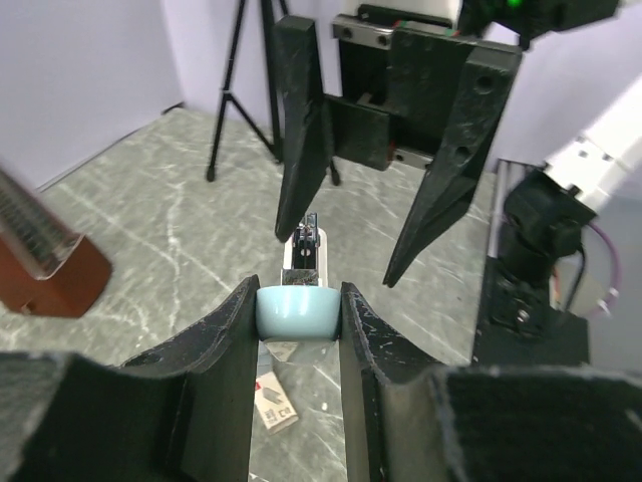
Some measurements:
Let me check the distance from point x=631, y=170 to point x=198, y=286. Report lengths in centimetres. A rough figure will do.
~51 centimetres
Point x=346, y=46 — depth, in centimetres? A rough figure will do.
~22 centimetres
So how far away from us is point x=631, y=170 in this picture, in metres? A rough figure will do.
~0.39 metres
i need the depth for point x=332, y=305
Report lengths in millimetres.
~121 millimetres
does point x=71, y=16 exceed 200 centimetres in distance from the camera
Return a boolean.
False
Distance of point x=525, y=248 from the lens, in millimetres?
~476 millimetres
